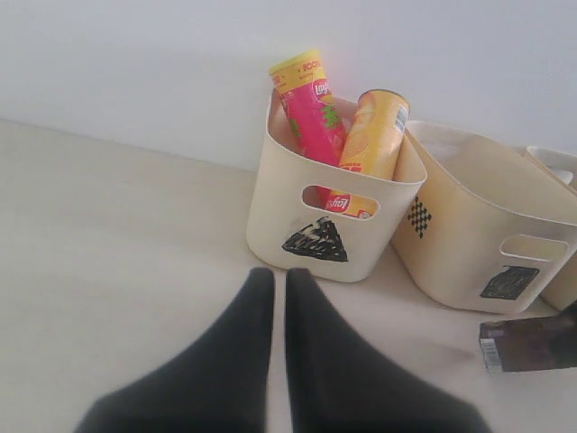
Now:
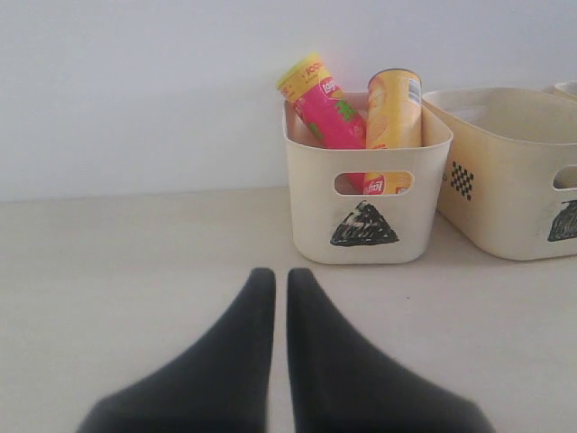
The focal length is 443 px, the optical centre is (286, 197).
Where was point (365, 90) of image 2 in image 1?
[354, 101]
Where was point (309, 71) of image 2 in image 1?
[306, 68]
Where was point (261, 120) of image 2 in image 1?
[245, 100]
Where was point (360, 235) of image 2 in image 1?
[312, 248]
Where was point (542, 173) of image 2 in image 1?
[495, 235]
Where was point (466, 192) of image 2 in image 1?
[420, 229]
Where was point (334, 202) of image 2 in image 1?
[296, 210]
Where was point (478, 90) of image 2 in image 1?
[457, 132]
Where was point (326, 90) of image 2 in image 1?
[317, 92]
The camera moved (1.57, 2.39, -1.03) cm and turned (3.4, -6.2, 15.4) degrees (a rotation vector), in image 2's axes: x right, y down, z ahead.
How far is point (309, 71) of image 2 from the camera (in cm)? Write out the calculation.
Match in image 1: (306, 68)
Lens distortion: small
With the camera's turn undone = (306, 68) rotated by (-3.4, 6.2, -15.4) degrees = (322, 88)
Parallax in y = 88 - 71 = 17 px
Pixels from centre = 88 - 197 = -109 px
Depth = (focal length × move down - pixels from centre × move ahead) / parallax = (443 × 2.39 - (-109) × (-1.03)) / 17 = (1058.77 - 112.27) / 17 = 946.5 / 17 = 55.7 cm
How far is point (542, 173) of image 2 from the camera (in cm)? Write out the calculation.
Match in image 1: (495, 235)
Lens distortion: small
With the camera's turn undone = (495, 235) rotated by (-3.4, 6.2, -15.4) degrees = (564, 197)
Parallax in y = 197 - 173 = 24 px
Pixels from centre = 197 - 197 = 0 px
Depth = (focal length × move down - pixels from centre × move ahead) / parallax = (443 × 2.39 - 0 × (-1.03)) / 24 = (1058.77 - 0) / 24 = 1058.77 / 24 = 44.1 cm
